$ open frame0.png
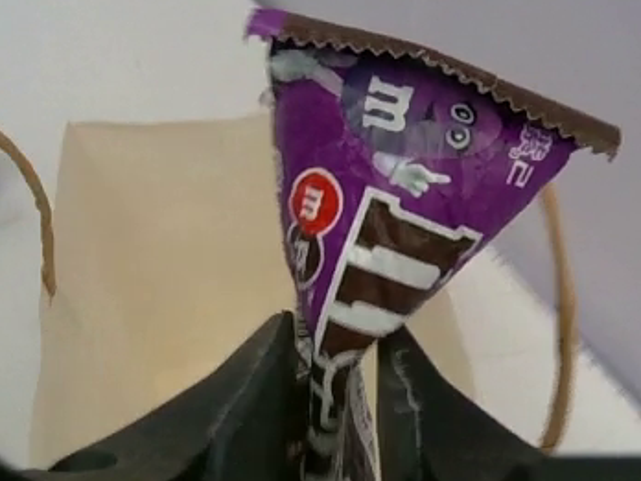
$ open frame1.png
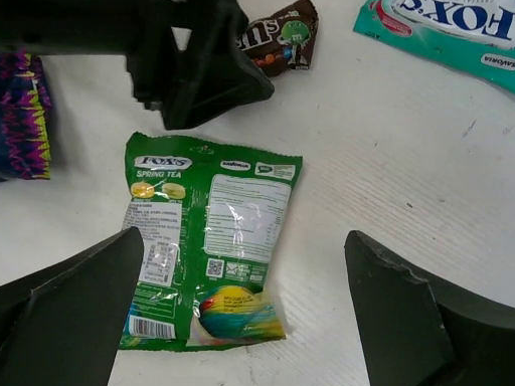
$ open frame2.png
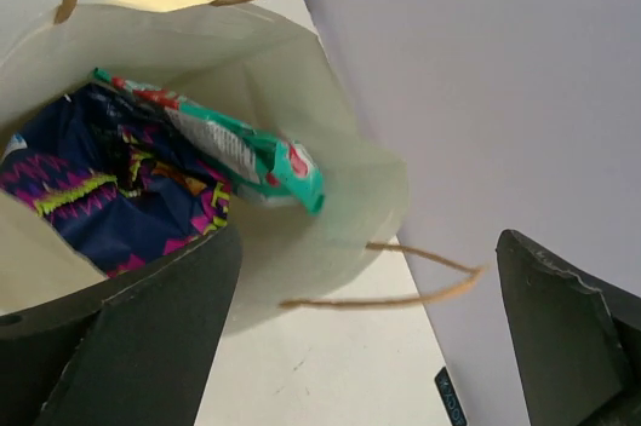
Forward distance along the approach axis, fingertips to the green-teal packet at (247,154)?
131 mm.
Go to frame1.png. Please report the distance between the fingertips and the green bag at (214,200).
128 mm.
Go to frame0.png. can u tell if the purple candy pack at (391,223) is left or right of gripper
Right.
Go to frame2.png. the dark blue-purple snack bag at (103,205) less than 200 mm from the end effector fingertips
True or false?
True.
